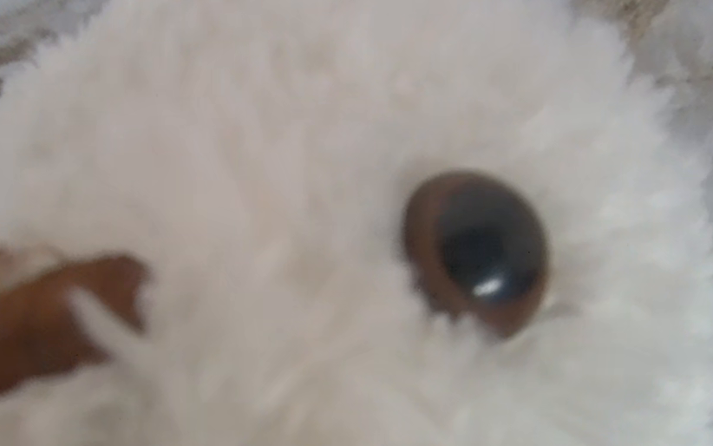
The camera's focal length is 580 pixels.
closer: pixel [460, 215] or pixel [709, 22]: Pixel [460, 215]
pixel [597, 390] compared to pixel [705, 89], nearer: Pixel [597, 390]
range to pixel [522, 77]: 9.7 cm
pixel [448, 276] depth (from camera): 7.6 cm
